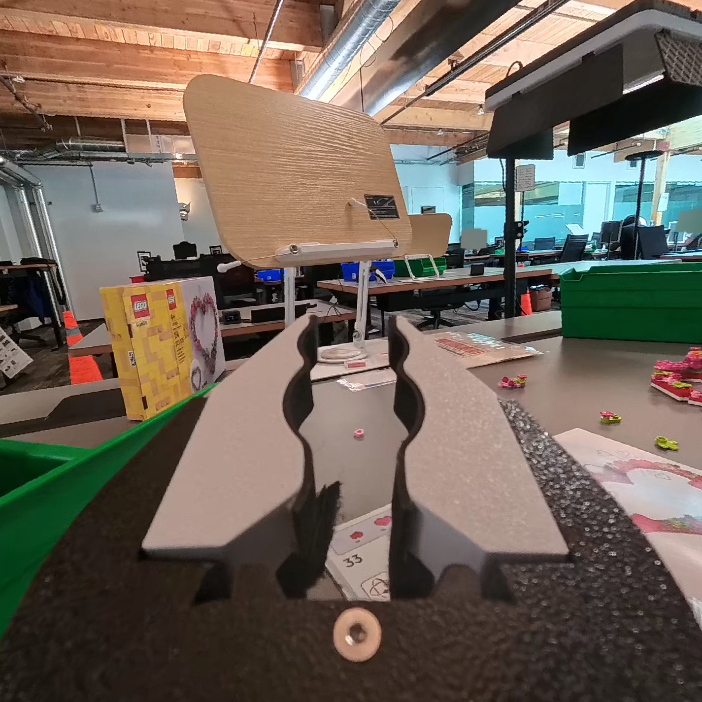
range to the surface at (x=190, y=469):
76 millimetres
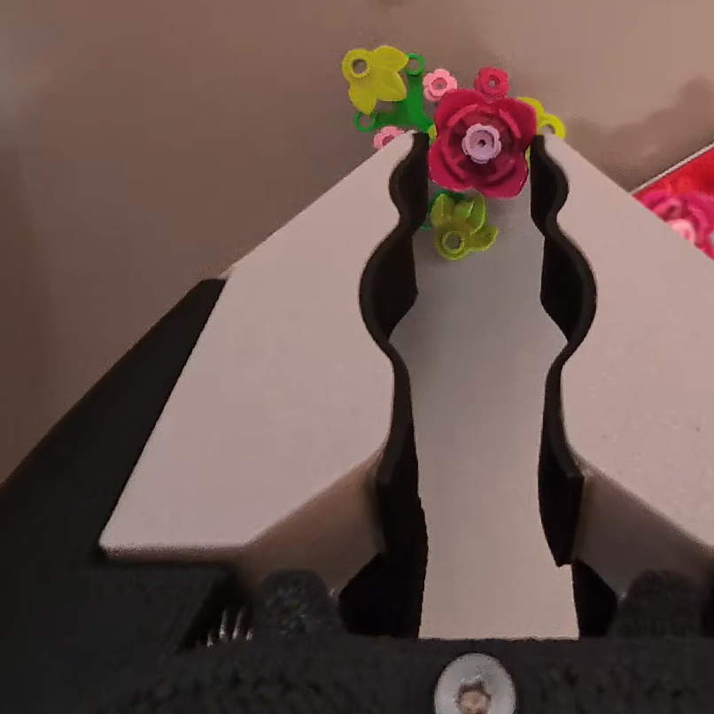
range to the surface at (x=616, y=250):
95 millimetres
